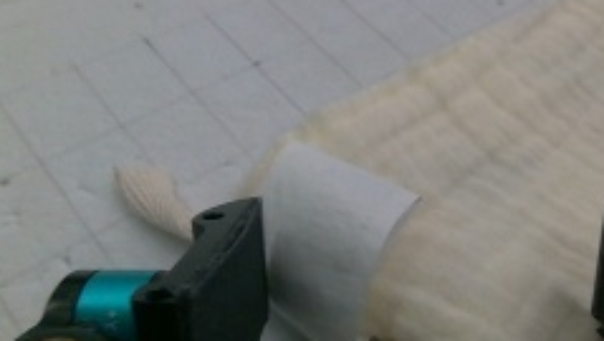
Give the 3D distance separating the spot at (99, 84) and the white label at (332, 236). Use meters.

0.089 meters

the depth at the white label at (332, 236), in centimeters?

8.9 centimeters

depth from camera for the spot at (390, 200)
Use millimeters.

85 millimeters

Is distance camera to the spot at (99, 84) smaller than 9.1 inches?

Yes

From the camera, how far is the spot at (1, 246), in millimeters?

121 millimeters

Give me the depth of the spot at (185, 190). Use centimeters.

13.1 centimeters

